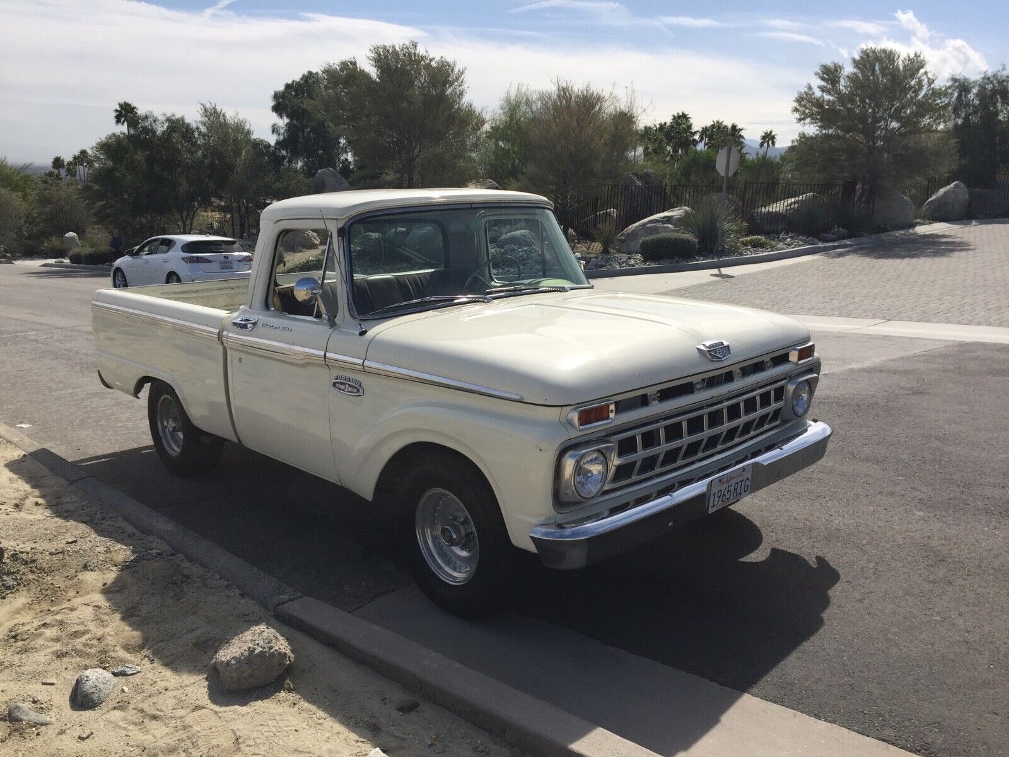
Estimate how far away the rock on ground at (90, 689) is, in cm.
363.7
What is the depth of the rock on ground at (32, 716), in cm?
350.4
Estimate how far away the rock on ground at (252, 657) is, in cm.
364.5
